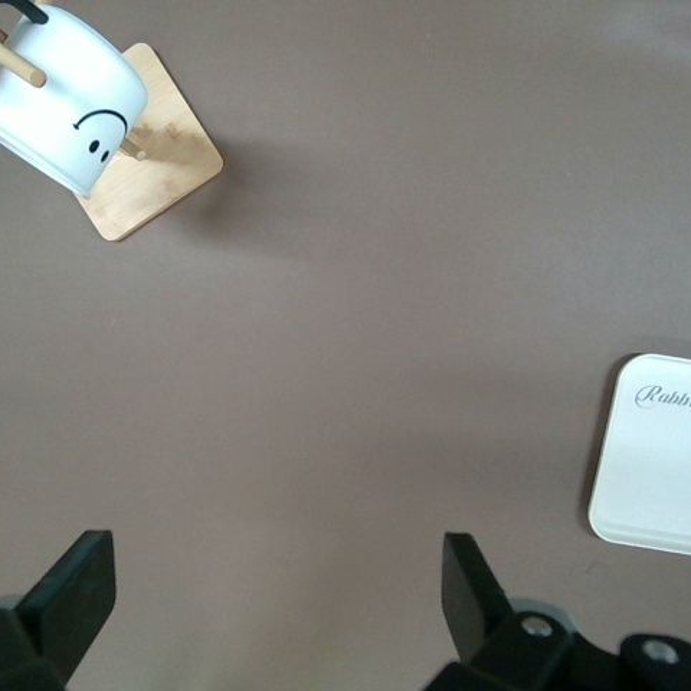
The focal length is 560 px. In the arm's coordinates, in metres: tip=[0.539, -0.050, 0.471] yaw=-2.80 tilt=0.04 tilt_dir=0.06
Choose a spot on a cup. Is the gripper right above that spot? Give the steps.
Cup: at (68, 125)
Going straight down, the gripper lands at: (323, 374)
Gap right in the picture ≈ -0.149 m
Gap up in the picture ≈ 0.191 m
Picture right, in the arm's axes = (cos(yaw), sin(yaw)) = (cos(-2.80), sin(-2.80)) = (-0.942, -0.335)
Picture up, in the arm's axes = (-sin(yaw), cos(yaw)) = (0.335, -0.942)
Move = gap right × picture right + gap up × picture up = -0.149 × (-0.942, -0.335) + 0.191 × (0.335, -0.942) = (0.204, -0.130) m
Goal = tip + move = (0.539, -0.050) + (0.204, -0.130) = (0.743, -0.180) m
Length of the move = √(0.204² + (-0.130)²) = 0.242 m
Lined up (within 0.02 m)? 0.242 ≥ 0.02, so no
